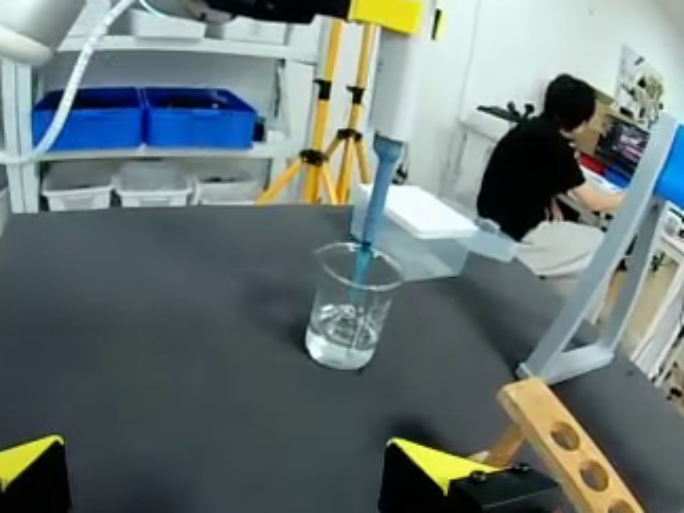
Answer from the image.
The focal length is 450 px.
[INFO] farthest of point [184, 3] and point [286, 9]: point [184, 3]
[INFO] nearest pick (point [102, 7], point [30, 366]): point [30, 366]
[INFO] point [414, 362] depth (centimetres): 38
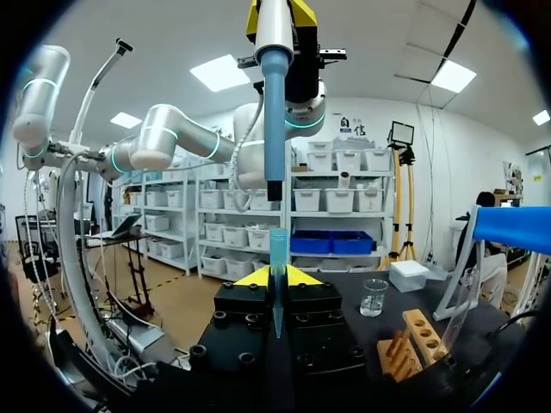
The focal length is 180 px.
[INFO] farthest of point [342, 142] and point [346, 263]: point [342, 142]
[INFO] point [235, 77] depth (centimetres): 187
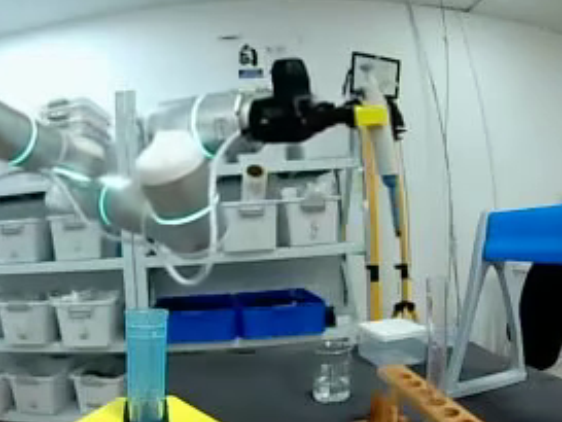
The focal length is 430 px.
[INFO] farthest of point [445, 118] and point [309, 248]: point [445, 118]
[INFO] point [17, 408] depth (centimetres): 186
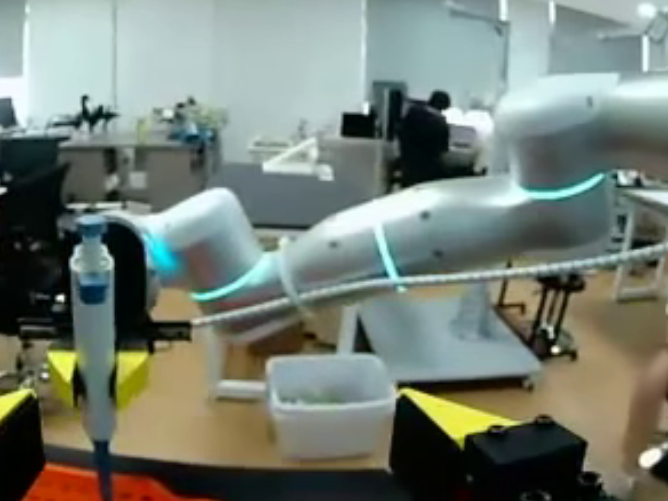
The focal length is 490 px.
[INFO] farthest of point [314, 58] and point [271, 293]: point [314, 58]
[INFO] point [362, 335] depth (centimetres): 238
